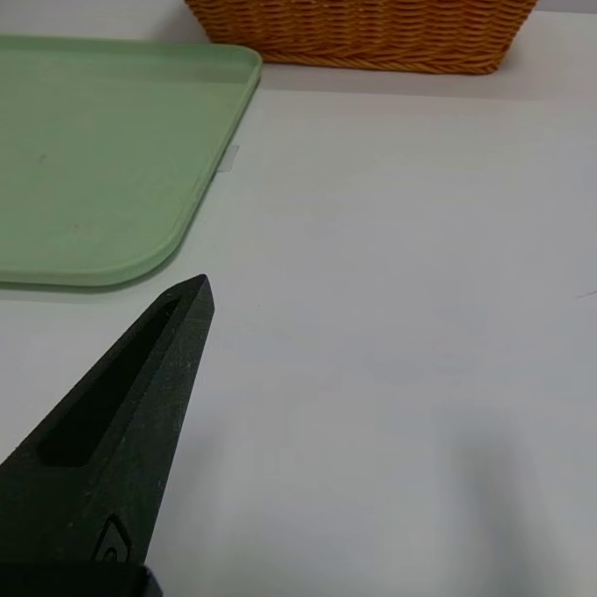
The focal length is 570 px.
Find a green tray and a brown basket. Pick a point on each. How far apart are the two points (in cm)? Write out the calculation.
Green tray: pixel (18, 152), depth: about 33.8 cm
Brown basket: pixel (440, 35), depth: about 41.5 cm
Offset across the image: about 28.1 cm
Depth offset = 41.5 - 33.8 = 7.7 cm
Total distance = sqrt(offset across the image^2 + depth offset^2) = sqrt(28.1^2 + 7.7^2) = 29.1 cm
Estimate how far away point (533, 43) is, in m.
0.505
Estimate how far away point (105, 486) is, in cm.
7.8
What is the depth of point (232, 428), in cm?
20.7
